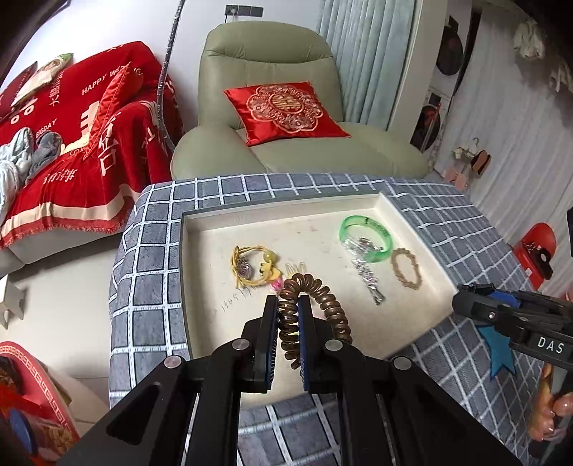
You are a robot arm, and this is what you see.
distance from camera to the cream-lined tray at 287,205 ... 282 millimeters
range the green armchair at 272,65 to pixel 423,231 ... 1062 millimeters
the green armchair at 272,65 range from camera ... 836 millimeters
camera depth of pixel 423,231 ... 327 millimeters
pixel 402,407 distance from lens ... 48 millimeters
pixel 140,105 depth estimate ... 514 millimeters
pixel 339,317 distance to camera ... 120 millimeters
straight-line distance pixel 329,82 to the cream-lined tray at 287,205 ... 1125 millimeters
